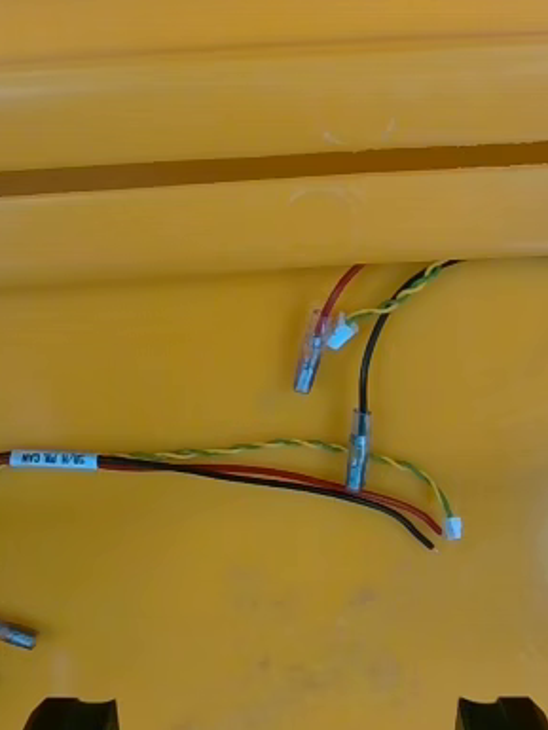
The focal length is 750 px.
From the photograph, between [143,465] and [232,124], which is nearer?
[232,124]

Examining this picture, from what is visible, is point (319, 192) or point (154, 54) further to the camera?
point (154, 54)

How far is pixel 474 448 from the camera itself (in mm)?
207

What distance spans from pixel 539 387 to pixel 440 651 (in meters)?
0.090

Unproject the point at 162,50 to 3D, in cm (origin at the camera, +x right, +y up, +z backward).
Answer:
(-2.6, 7.2, -17.1)

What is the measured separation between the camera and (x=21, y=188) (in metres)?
0.122

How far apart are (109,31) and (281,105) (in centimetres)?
7.6

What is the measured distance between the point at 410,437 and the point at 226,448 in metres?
0.051

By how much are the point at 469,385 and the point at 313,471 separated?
4.8cm

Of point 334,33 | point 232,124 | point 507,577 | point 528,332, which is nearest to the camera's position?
point 232,124

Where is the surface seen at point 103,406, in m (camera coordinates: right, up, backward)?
(-0.046, -0.011, -0.202)

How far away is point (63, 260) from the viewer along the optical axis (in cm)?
12.4

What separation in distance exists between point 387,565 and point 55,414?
0.104 m

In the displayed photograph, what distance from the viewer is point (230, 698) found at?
0.775ft

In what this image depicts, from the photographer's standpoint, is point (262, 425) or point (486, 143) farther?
point (262, 425)

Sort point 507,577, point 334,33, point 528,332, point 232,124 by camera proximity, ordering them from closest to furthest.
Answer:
1. point 232,124
2. point 334,33
3. point 528,332
4. point 507,577

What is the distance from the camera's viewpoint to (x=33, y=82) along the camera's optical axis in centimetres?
11.6

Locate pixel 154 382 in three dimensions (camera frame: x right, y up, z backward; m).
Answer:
(-0.032, -0.005, -0.200)

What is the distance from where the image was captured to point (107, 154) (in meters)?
0.118

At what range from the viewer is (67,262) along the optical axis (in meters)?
0.124

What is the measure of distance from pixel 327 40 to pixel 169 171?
0.238 feet

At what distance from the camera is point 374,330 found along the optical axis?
19.4cm

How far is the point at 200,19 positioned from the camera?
0.555 feet
